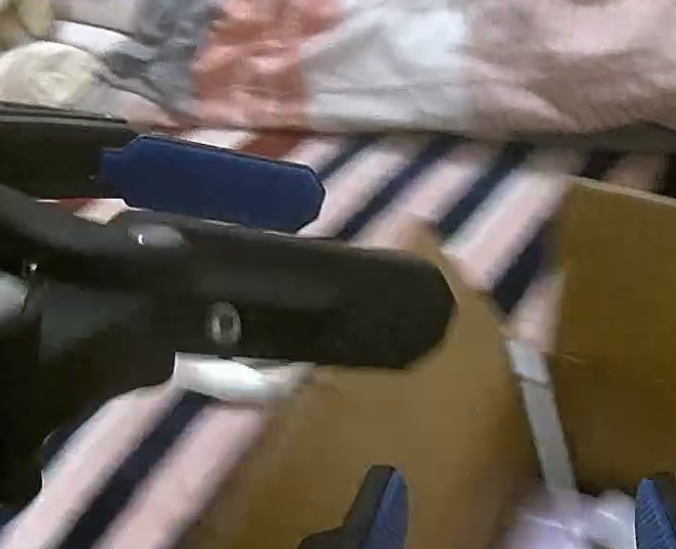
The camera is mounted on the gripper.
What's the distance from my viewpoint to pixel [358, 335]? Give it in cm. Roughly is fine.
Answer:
10 cm.
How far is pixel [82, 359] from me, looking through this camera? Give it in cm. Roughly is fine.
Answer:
8 cm.
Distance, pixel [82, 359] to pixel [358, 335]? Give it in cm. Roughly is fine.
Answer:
5 cm.
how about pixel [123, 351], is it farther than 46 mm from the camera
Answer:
Yep.
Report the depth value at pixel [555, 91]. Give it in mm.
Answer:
443 mm.
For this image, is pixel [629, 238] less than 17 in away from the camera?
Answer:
Yep.
